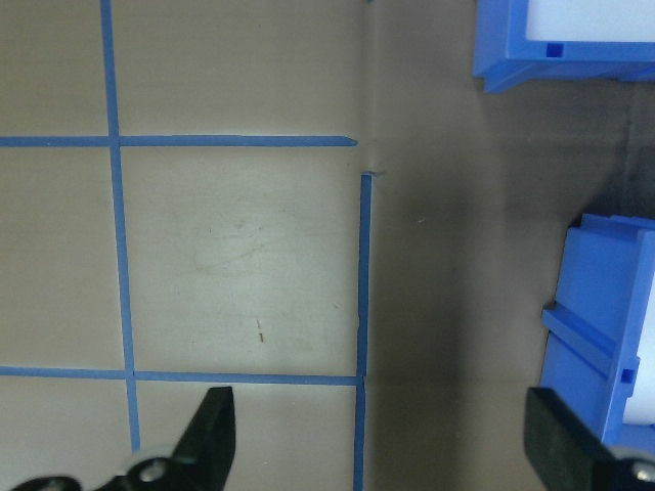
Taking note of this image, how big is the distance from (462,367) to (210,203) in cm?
29.9

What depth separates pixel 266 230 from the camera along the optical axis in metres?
0.463

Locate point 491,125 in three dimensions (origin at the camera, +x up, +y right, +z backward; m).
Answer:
(0.111, 0.147, -0.435)

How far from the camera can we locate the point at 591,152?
17.12 inches

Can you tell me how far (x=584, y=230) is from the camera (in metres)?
0.418

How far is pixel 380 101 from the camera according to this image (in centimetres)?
43.6

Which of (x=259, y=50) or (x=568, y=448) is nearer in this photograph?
(x=568, y=448)

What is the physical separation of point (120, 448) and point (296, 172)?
1.165ft

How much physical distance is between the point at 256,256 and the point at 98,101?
0.685 feet

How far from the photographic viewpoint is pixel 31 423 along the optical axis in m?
0.513

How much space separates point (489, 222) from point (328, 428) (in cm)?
26.7

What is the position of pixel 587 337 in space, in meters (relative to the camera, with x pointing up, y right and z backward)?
(-0.075, 0.210, -0.388)

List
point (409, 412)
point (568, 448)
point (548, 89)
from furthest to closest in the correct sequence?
point (409, 412) → point (548, 89) → point (568, 448)

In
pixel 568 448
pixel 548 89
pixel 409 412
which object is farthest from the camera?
pixel 409 412

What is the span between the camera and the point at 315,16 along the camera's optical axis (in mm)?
427

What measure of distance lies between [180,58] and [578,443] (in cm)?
44.2

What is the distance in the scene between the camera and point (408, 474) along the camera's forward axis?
50.0 cm

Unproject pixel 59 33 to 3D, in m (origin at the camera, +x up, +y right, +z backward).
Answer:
(0.199, -0.254, -0.440)

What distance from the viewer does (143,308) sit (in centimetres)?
48.3

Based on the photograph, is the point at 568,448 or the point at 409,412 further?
the point at 409,412

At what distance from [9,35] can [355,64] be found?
1.071ft

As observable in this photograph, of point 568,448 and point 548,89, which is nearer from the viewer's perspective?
point 568,448

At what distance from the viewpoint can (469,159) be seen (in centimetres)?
44.1
